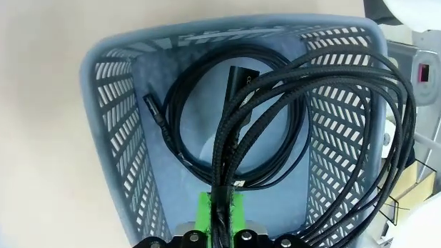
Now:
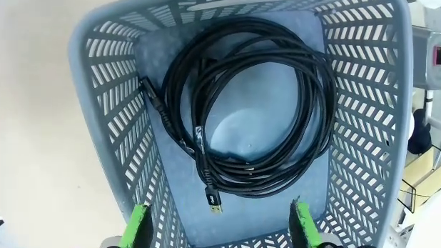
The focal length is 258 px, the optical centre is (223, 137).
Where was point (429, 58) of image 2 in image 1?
[414, 76]
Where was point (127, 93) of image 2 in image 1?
[126, 110]
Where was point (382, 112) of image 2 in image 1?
[358, 133]
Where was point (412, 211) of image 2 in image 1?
[395, 224]
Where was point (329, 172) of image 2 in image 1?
[309, 186]
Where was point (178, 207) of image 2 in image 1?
[166, 216]
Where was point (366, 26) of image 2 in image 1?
[346, 55]
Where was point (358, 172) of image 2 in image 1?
[335, 186]
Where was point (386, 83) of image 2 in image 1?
[362, 107]
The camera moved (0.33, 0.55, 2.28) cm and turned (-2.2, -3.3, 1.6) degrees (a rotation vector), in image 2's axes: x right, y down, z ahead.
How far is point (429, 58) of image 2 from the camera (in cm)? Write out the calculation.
In image 1: (414, 76)
Lens distortion: too large to triangulate
Depth by eye ≈ 78.8 cm
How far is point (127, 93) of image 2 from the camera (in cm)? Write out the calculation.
In image 1: (126, 110)
Lens distortion: too large to triangulate
Depth by eye ≈ 19.9 cm
